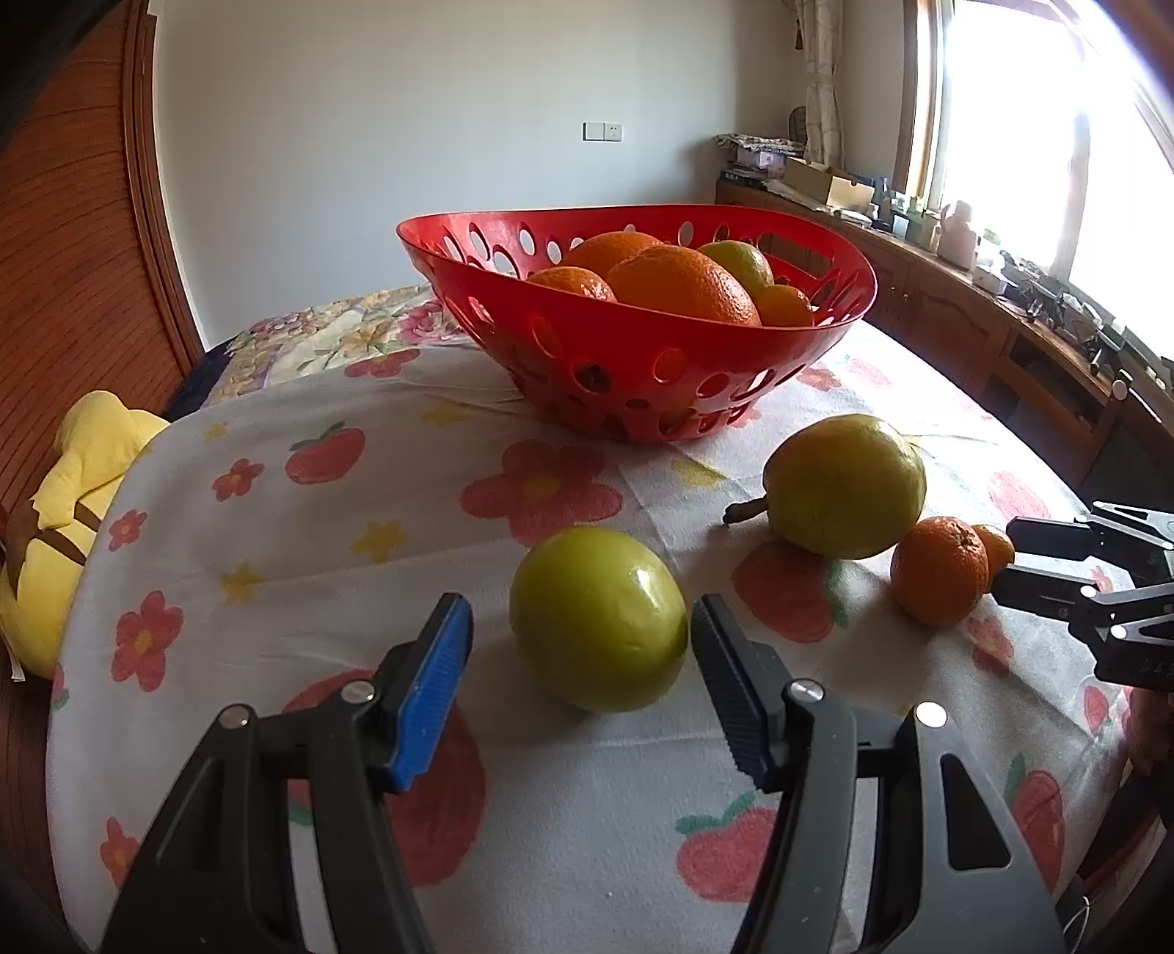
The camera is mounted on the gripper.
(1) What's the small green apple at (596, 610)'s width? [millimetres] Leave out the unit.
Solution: 44
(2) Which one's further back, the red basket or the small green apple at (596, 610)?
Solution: red basket
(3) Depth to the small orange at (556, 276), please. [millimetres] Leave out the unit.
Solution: 156
